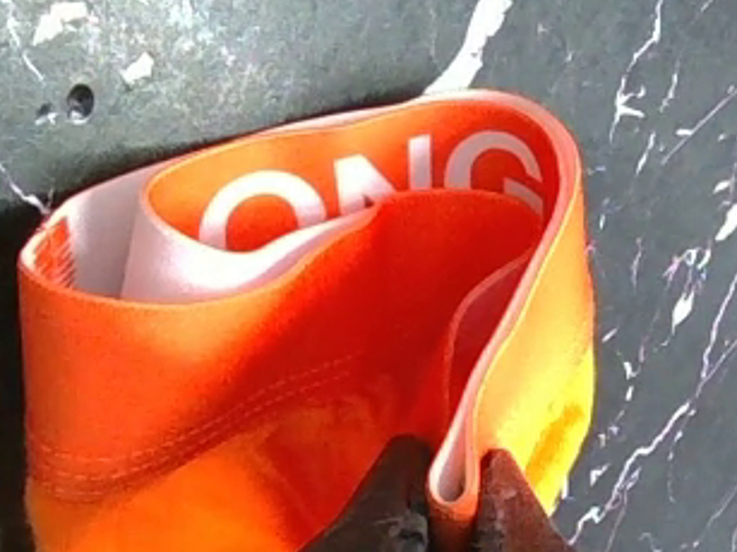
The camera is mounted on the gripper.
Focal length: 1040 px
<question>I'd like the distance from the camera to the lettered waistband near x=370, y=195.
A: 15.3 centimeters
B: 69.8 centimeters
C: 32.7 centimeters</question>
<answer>A</answer>
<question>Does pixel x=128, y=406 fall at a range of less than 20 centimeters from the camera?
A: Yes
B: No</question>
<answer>A</answer>
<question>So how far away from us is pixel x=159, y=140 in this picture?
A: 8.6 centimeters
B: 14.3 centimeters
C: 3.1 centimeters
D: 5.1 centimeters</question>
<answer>B</answer>
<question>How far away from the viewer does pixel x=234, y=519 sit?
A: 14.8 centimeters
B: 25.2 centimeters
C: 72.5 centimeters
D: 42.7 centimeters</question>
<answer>A</answer>
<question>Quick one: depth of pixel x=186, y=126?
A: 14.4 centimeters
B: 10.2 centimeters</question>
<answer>A</answer>
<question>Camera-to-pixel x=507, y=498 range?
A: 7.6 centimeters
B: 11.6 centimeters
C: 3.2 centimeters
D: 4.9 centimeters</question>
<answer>B</answer>
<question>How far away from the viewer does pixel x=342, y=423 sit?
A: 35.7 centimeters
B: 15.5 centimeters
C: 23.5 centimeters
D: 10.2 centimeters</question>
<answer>B</answer>
